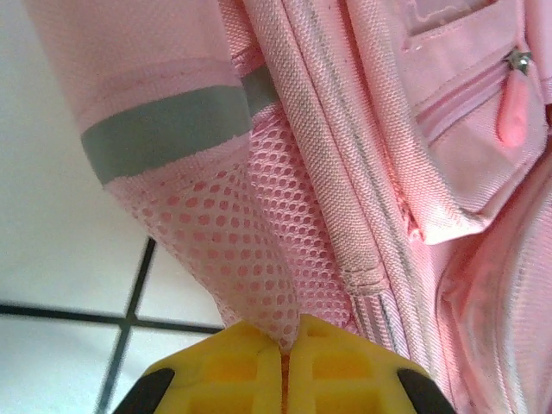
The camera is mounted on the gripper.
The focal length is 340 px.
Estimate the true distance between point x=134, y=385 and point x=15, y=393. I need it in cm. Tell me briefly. About 7.3 cm.
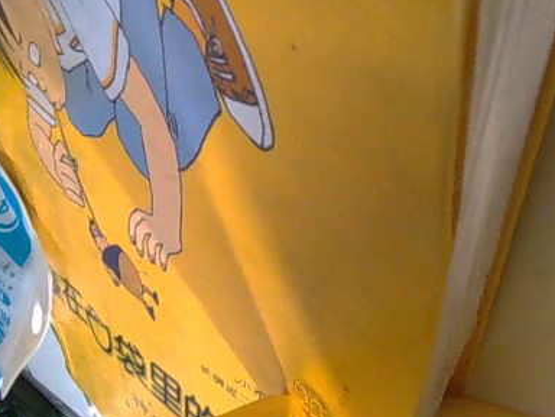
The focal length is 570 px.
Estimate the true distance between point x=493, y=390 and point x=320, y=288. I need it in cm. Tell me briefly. About 3.1 cm.
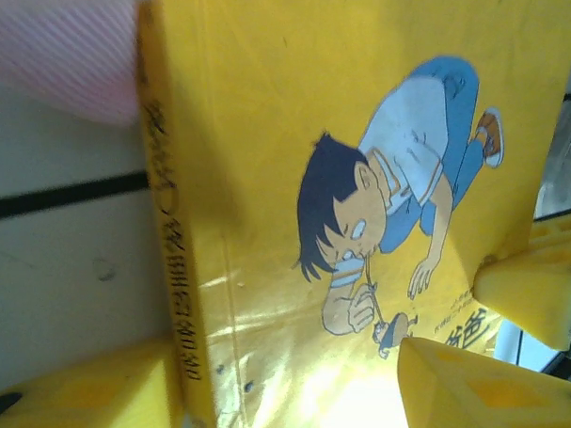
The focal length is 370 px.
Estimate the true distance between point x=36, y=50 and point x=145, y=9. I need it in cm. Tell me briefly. About 1.9 cm.
